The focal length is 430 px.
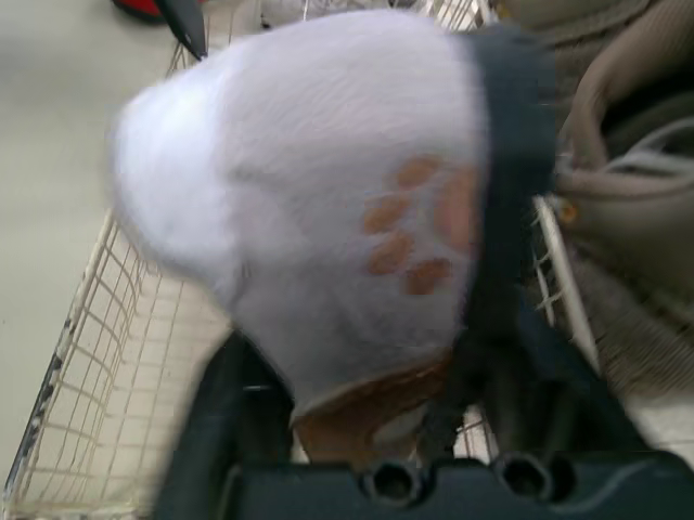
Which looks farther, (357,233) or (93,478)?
(93,478)

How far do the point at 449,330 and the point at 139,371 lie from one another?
0.756ft

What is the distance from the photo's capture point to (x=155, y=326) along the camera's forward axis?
0.26m

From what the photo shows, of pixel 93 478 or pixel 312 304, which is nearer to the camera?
pixel 312 304

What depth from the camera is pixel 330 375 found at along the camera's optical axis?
0.202ft

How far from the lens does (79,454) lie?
0.21 meters

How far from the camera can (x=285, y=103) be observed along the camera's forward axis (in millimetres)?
56

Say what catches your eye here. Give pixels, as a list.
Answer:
- white slipper (271, 163)

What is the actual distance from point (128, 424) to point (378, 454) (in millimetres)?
200

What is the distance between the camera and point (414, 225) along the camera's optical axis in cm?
5.5

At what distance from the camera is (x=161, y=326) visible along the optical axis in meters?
0.26

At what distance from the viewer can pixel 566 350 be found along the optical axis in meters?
0.07

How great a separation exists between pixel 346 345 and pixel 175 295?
0.772ft

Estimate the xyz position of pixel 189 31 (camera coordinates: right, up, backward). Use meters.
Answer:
(-0.083, 0.119, -0.218)

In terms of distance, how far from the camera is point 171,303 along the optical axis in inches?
10.38

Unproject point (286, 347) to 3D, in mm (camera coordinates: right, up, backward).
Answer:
(-9, -12, -59)

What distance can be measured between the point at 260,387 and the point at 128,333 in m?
0.22
